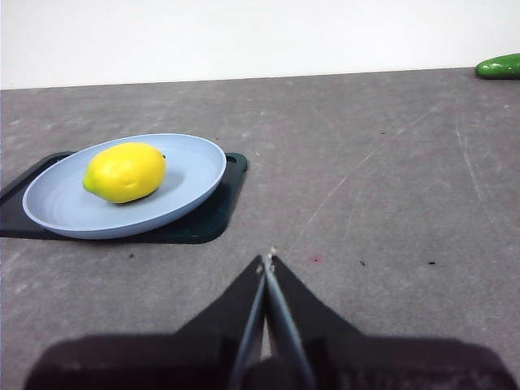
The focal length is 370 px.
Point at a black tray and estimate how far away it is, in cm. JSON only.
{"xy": [205, 223], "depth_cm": 34.0}
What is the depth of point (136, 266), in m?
0.312
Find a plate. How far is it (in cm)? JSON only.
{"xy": [57, 202], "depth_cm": 37.4}
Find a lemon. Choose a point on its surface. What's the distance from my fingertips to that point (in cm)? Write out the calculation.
Where the fingertips would meet: at (269, 281), depth ≈ 12.3 cm
Lemon: at (125, 172), depth ≈ 34.1 cm
Ahead = object depth − fingertip depth = 34.1 − 12.3 = 21.8 cm
Right of the fingertips ≈ -13.2 cm
Down from the fingertips ≈ -4.9 cm
Distance = √(ahead² + right² + down²) = √(21.8² + (-13.2)² + (-4.9)²) = 26.0 cm
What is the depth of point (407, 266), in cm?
28.7
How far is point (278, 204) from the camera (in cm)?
37.0
